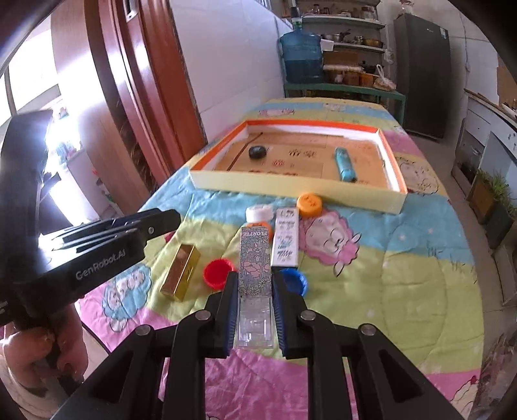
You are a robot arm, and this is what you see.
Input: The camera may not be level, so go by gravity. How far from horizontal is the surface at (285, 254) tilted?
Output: ~1 degree
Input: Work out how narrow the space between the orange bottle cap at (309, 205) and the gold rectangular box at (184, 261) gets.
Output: ~11.9cm
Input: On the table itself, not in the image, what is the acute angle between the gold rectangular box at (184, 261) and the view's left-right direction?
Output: ~78 degrees
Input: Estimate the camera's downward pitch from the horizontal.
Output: ~42 degrees
